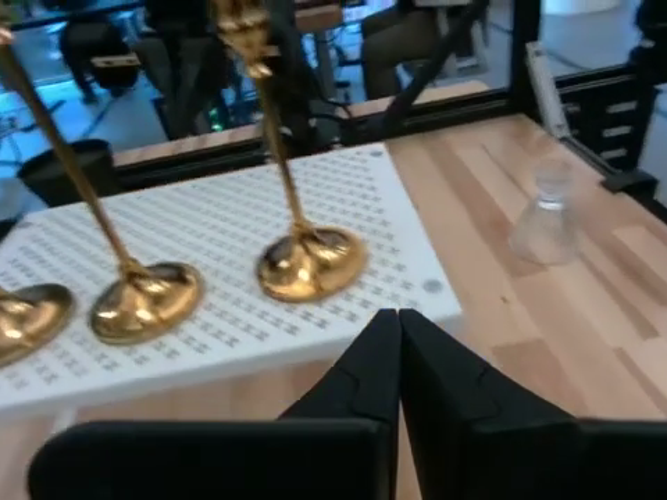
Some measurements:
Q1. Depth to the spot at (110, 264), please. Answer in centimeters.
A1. 33.0 centimeters or so.

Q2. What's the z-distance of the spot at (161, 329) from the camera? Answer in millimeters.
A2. About 262 millimeters.

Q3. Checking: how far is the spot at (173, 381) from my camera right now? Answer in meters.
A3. I'd say 0.242 meters.

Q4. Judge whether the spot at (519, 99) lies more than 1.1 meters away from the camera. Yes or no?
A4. No.

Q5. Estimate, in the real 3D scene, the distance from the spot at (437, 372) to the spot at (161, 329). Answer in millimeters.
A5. roughly 223 millimeters

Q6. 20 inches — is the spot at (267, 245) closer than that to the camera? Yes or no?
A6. Yes.

